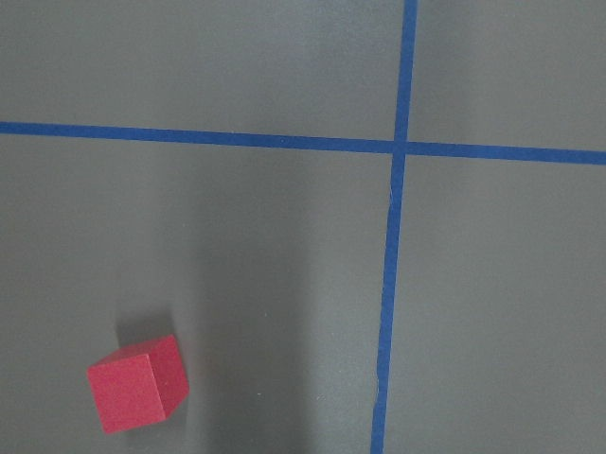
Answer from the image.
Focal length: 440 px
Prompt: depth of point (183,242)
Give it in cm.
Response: 36.3

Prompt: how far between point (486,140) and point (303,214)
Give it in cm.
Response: 15.5

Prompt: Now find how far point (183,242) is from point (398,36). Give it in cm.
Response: 23.9

